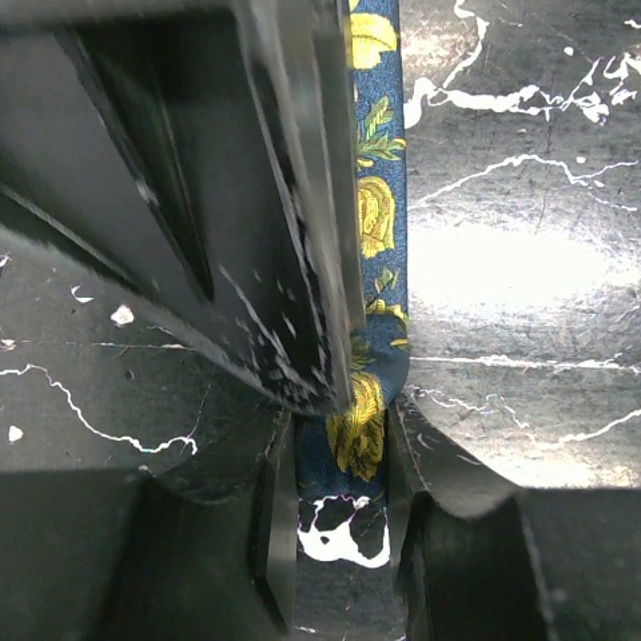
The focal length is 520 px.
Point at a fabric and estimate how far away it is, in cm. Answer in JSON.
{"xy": [339, 448], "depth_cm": 12.8}
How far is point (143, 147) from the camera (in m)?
0.070
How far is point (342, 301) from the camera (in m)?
0.095
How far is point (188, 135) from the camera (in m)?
0.072
